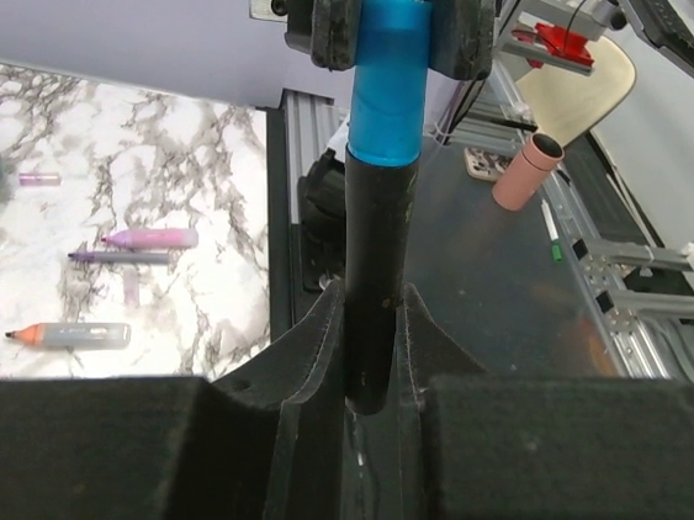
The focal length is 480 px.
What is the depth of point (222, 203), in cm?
65.4
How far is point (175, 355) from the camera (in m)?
0.507
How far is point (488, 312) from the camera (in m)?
0.702
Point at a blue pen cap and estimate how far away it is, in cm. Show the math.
Position in the image: (392, 48)
Opposite edges: (356, 79), (426, 84)
Span in the image = sqrt((426 - 356)**2 + (84 - 79)**2) = 70 px
Actual span ~ 1.4 cm
Distance = focal length * actual span / span in the image = 480 * 1.4 / 70 = 9.6 cm
